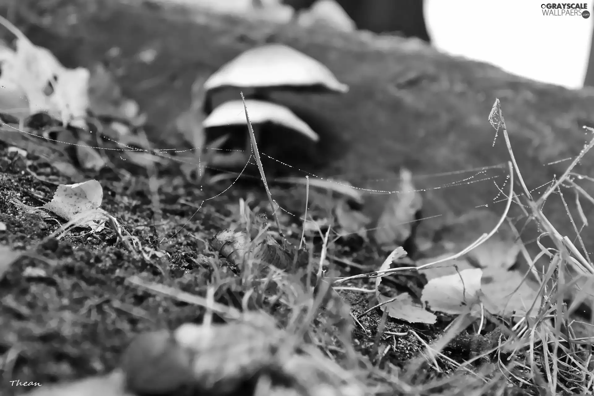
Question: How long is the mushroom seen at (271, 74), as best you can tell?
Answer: 6.3 centimeters.

